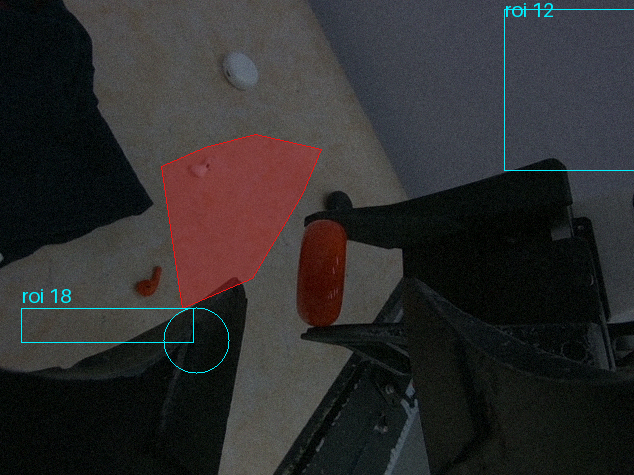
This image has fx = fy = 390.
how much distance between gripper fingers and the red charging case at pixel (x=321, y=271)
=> 1.0 centimeters
